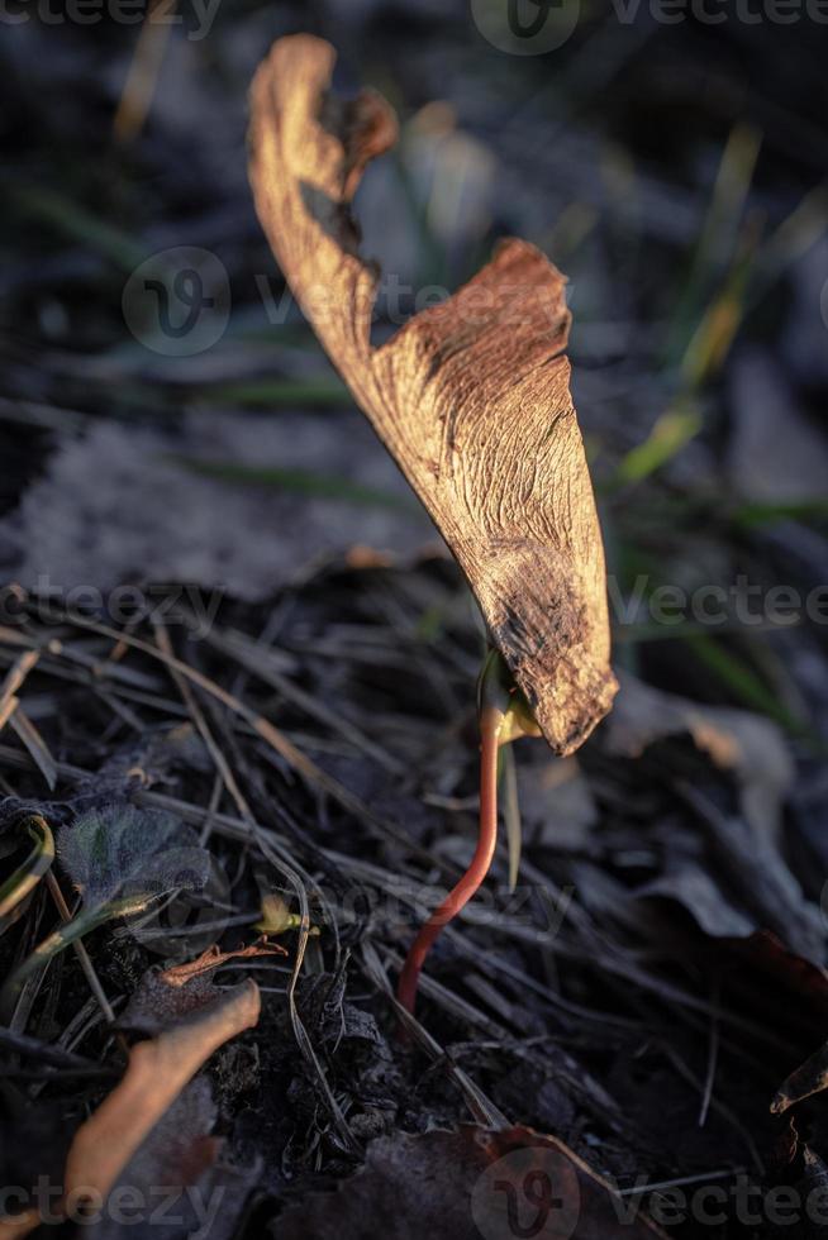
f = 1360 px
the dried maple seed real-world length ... 4 cm
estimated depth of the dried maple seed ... 7 cm
